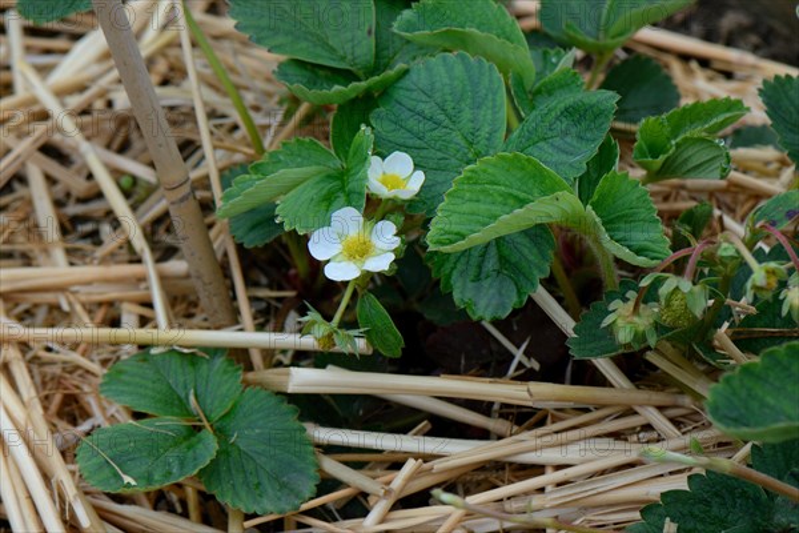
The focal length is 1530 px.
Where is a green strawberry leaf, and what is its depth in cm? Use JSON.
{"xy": [545, 201], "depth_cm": 42.5}
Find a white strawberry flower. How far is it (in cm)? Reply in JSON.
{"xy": [353, 245], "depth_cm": 46.4}
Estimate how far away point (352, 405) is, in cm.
51.6
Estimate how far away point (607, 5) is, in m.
0.518
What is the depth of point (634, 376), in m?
0.506
